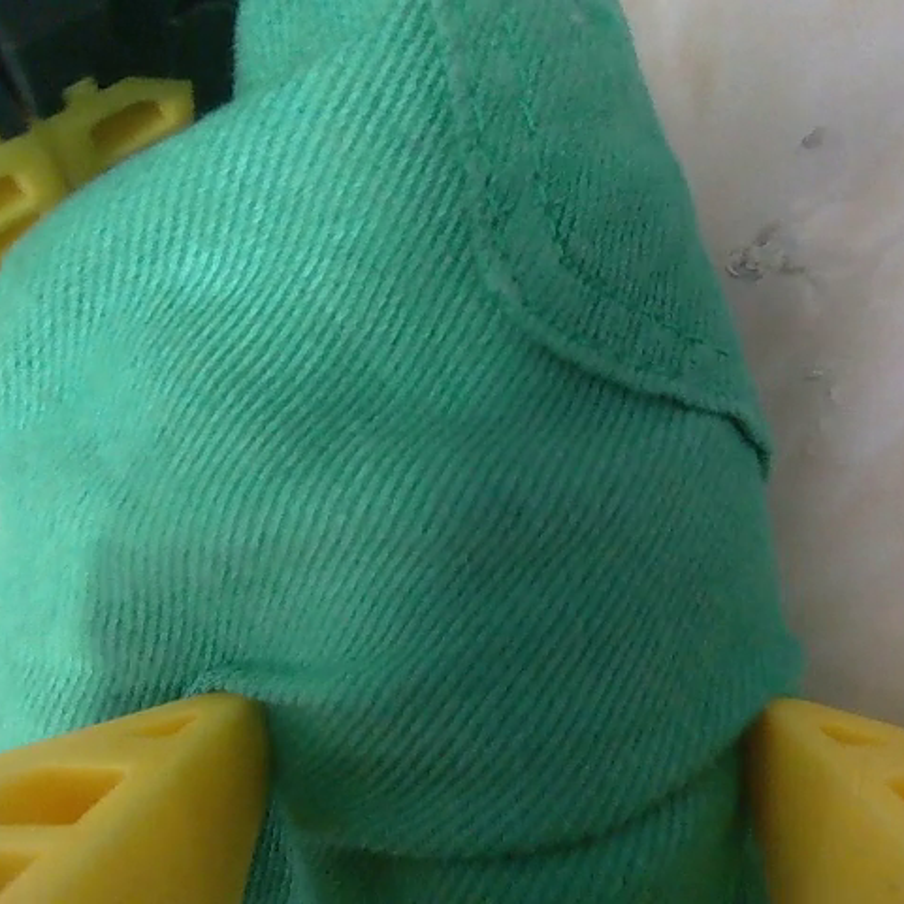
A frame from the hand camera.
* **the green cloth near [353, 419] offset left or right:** 0.6 inches left
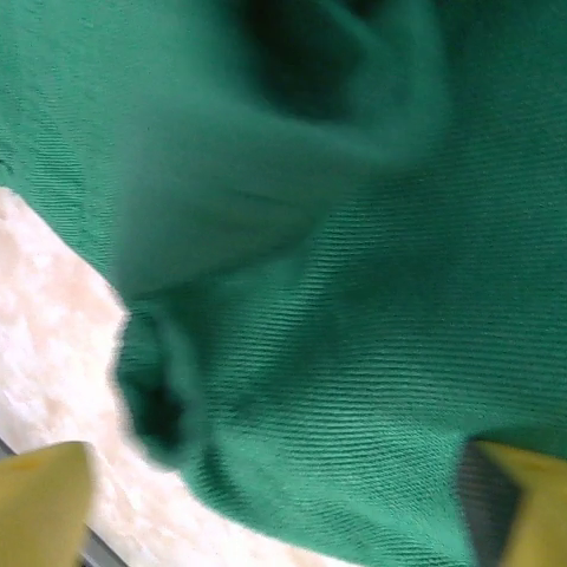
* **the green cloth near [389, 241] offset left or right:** 1.0 inches right
